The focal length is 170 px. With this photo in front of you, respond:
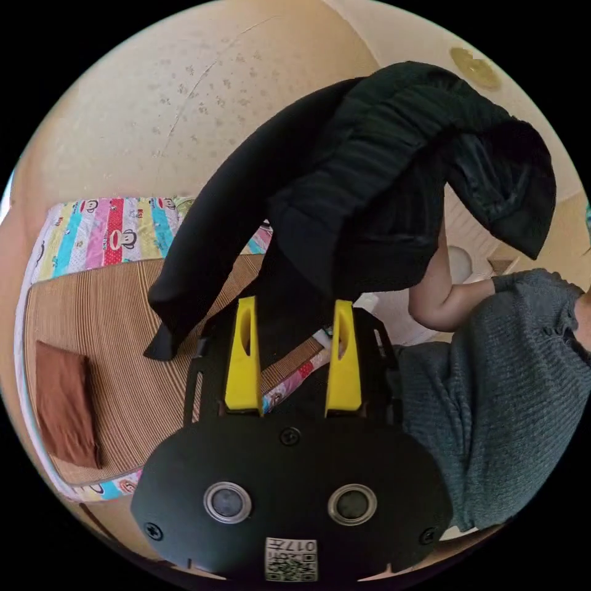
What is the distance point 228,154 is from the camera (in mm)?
938

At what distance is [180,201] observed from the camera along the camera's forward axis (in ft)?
3.014

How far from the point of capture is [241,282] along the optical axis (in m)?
0.859

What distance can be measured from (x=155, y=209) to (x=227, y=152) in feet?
2.144

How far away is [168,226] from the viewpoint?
2.575 ft

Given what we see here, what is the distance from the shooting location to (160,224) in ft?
2.460

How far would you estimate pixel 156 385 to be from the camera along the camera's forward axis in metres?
0.370

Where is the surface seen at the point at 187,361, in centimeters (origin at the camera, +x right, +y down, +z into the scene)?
(-35.9, 19.3, 47.4)

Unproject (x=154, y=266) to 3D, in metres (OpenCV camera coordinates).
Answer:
(-0.627, -0.152, 0.593)

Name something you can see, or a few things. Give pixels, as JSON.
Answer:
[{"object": "striped mat", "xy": [117, 345]}, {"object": "black pants", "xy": [369, 203]}]

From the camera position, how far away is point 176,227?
81.8 centimetres

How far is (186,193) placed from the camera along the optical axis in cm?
98.8
